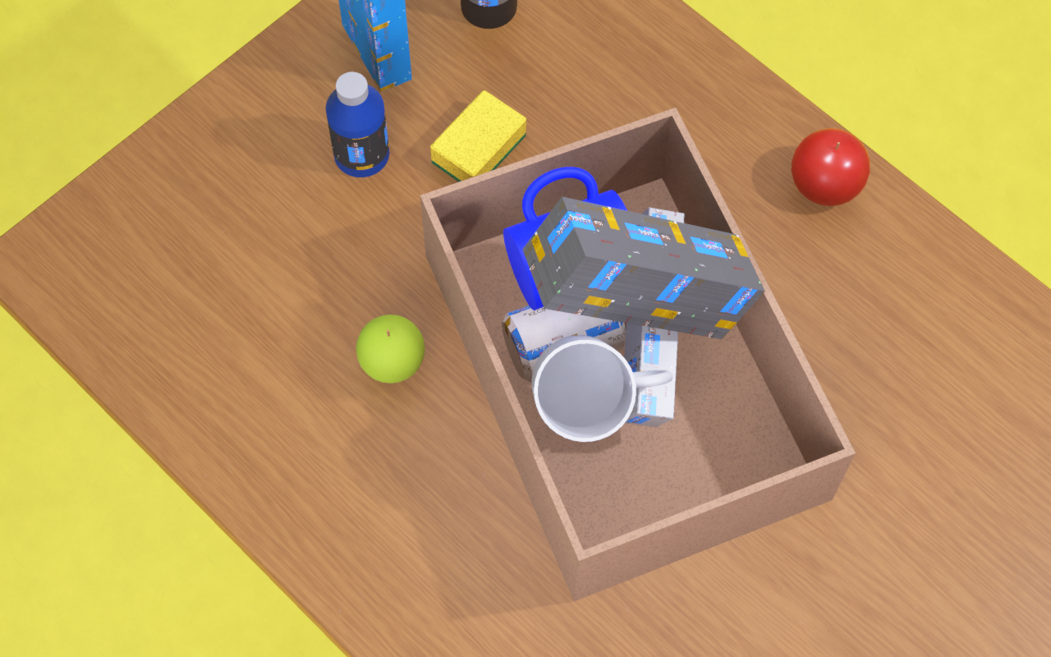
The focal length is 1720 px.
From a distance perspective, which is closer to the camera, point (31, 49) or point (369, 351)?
point (369, 351)

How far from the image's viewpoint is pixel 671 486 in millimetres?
1598

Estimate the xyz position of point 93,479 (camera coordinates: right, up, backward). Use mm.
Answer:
(-590, -206, -2346)

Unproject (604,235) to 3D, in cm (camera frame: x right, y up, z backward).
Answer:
(6.7, 7.9, -145.0)

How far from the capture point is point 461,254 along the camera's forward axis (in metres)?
1.70

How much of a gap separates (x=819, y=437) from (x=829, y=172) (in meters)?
0.28

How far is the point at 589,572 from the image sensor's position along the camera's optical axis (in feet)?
4.88

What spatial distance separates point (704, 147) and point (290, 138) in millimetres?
425

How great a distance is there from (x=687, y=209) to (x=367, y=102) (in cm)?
33.0

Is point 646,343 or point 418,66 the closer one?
point 646,343

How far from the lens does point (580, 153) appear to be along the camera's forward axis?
5.348 feet

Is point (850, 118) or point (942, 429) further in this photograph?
point (850, 118)

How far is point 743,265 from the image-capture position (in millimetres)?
1535

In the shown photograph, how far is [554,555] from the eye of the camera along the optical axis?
1.57m

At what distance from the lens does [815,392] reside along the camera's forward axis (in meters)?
1.51

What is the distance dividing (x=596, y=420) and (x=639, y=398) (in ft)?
0.16

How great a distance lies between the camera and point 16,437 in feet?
7.78
